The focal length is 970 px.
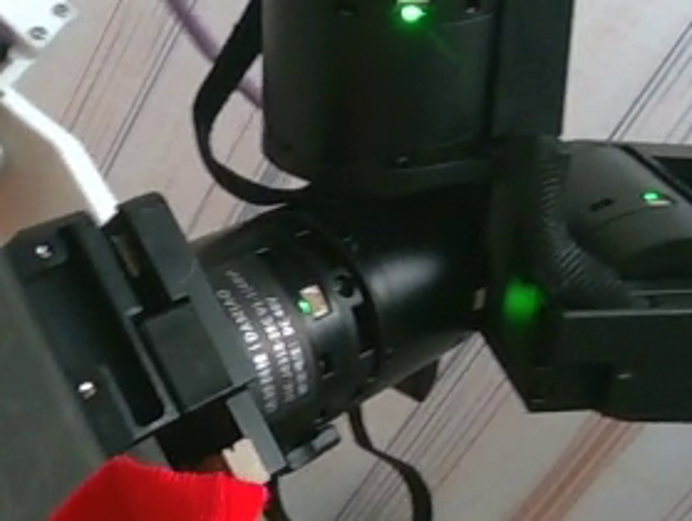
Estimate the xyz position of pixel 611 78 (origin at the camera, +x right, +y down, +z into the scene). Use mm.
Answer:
(169, -118, 658)

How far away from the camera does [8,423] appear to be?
15.4cm

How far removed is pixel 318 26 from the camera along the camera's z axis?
21.7 cm

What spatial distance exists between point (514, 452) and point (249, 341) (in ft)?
1.835

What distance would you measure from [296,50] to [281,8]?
0.010m

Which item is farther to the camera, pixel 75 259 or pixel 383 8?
pixel 383 8

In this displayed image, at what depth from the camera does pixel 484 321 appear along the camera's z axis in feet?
0.849

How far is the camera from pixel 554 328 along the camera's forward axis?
23.8 cm

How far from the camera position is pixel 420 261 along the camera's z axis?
0.240m

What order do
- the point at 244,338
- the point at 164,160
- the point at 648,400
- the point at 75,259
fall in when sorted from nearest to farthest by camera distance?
the point at 75,259, the point at 244,338, the point at 648,400, the point at 164,160

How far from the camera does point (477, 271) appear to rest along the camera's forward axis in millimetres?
252

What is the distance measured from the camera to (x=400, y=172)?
23.0cm

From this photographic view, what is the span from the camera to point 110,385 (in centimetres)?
16.8

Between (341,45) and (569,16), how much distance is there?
5.4 cm

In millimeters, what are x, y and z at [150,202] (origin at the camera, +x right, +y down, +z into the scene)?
(-38, -11, 185)

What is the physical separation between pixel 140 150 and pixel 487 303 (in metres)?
0.481

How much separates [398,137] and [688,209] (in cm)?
8.5

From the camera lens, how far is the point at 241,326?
8.30 inches

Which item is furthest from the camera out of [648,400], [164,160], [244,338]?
[164,160]

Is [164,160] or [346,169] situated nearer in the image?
[346,169]

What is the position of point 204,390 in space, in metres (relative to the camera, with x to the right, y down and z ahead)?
(-0.026, 0.024, 0.176)

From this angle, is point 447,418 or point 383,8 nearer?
point 383,8

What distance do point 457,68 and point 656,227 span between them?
0.068 meters
